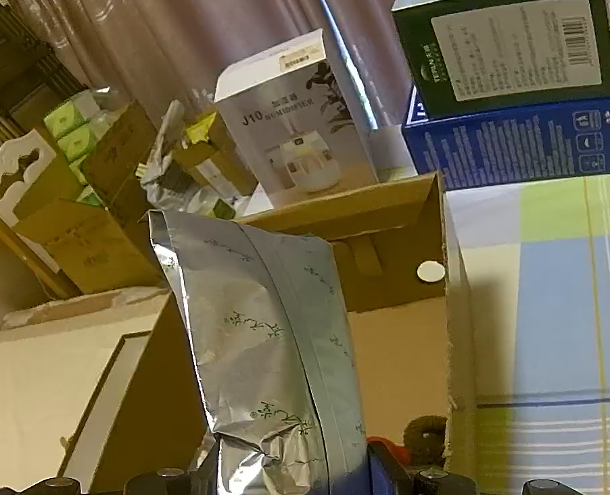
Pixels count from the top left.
Looking at pixel x=270, y=302 and pixel x=218, y=214, what sits nearer the lens is pixel x=270, y=302.
Behind pixel x=218, y=231, at a greater camera distance, sits pixel x=519, y=144, by 345 millimetres.
Relative to the camera, pixel x=71, y=304 sits at a depth of 1323 millimetres.
The estimated depth of pixel x=525, y=11 from the camera is 394 millimetres.
